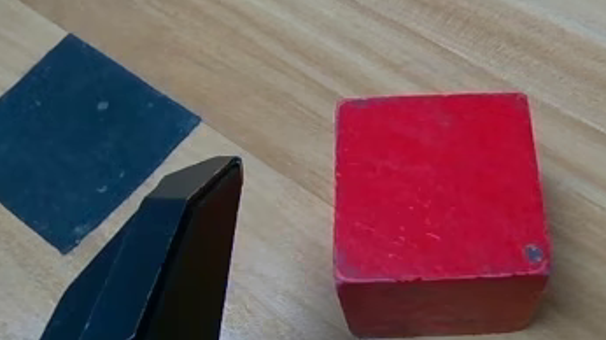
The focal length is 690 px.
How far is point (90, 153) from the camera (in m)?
0.183
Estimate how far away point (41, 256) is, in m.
0.169
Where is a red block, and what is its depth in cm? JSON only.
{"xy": [440, 190], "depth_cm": 12.9}
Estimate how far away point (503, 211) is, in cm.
12.6
